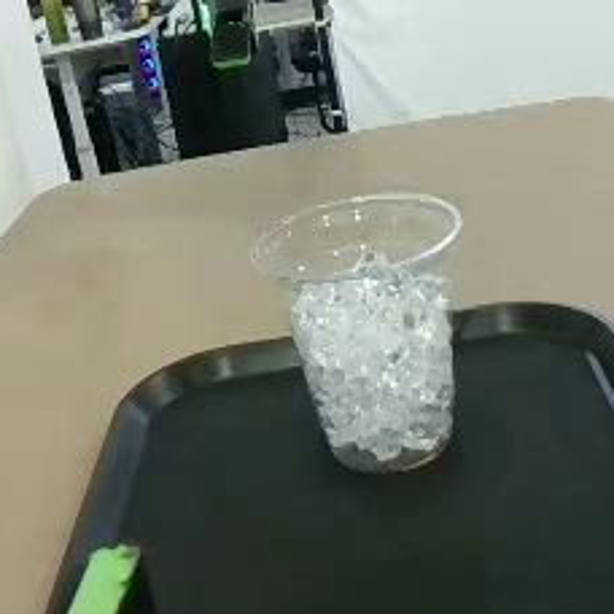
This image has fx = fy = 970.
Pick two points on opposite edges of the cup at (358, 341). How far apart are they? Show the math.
Actual span ~ 12.7 cm
Opposite edges: (358, 197), (358, 469)
Span in the image = 469 - 197 = 272 px
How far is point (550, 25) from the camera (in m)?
2.510
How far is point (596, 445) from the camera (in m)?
0.421
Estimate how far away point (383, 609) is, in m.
0.350
